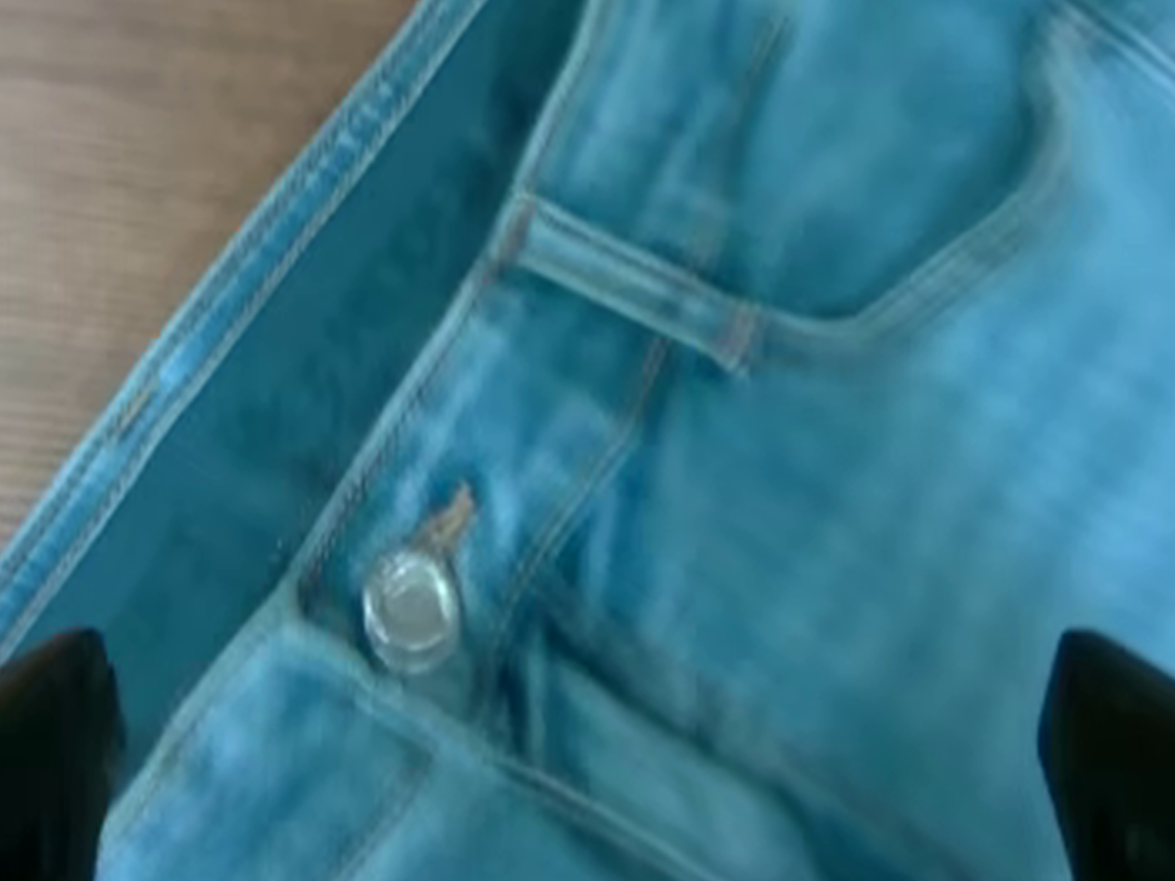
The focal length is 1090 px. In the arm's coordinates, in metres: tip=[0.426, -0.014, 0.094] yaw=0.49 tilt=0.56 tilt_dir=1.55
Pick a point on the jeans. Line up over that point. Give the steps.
Jeans: at (831, 316)
Where the gripper would land: (413, 500)
Error right in the image ≈ 0.084 m
Error up in the image ≈ 0.034 m
Image right, in the arm's axes = (cos(yaw), sin(yaw)) = (cos(0.49), sin(0.49)) = (0.882, 0.471)
Image up, in the arm's axes = (-sin(yaw), cos(yaw)) = (-0.471, 0.882)
Move = error right × image right + error up × image up = 0.084 × (0.882, 0.471) + 0.034 × (-0.471, 0.882) = (0.058, 0.070) m
Target = tip + move = (0.426, -0.014) + (0.058, 0.070) = (0.484, 0.056) m
Distance to move = √(0.058² + 0.070²) = 0.091 m
Lined up before moving (within 0.02 m)? 0.091 ≥ 0.02, so no
